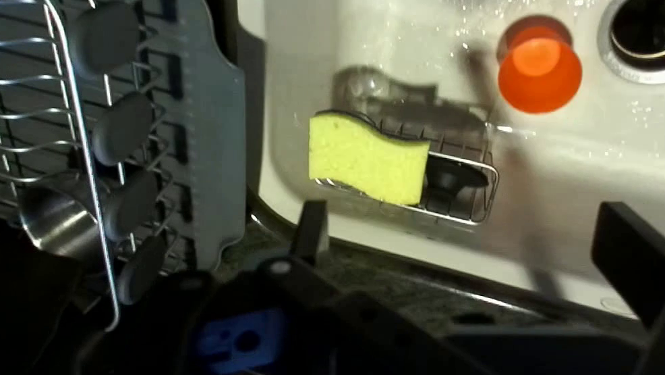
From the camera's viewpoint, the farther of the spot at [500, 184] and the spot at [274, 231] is the spot at [500, 184].
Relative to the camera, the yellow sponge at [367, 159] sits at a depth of 18.4 inches.
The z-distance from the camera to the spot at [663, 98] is 19.8 inches.
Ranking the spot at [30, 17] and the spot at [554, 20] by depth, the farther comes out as the spot at [554, 20].
